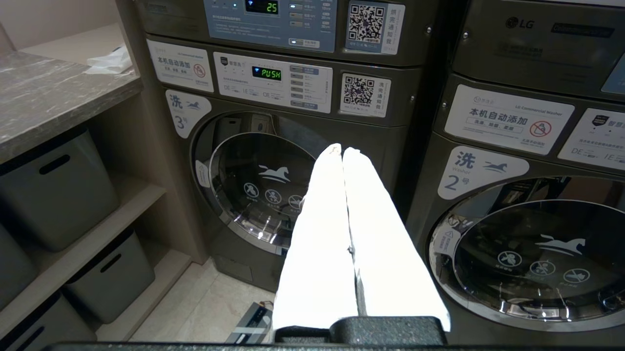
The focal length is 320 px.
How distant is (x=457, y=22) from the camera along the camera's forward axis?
0.574 meters

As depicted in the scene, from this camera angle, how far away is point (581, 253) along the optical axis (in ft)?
2.390

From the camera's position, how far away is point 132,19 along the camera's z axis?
29.74 inches

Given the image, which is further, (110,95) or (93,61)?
(93,61)

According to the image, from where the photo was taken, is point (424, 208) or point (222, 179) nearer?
point (424, 208)

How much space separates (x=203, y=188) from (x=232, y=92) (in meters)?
0.408

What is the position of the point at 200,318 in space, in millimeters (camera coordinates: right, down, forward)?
(-434, 539, 1235)

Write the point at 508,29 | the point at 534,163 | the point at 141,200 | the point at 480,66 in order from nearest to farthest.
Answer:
the point at 508,29 < the point at 480,66 < the point at 534,163 < the point at 141,200

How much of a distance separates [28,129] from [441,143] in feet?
2.860

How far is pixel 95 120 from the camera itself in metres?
1.050

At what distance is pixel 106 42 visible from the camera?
1.081 meters

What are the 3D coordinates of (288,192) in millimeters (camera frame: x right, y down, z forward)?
(-72, 36, 935)

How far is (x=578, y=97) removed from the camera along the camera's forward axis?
0.527 metres

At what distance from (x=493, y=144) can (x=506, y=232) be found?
0.259 meters

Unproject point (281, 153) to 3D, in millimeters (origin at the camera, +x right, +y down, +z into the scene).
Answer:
(-84, -71, 859)

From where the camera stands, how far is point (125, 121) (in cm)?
98.8

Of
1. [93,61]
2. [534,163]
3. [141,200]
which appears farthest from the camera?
[141,200]

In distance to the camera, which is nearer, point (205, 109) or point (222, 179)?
point (205, 109)

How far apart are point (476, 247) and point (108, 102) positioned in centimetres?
100.9

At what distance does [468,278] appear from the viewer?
0.888 m

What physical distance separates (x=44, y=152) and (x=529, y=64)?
1081 mm

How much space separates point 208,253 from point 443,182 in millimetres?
1076

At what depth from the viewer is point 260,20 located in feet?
2.068
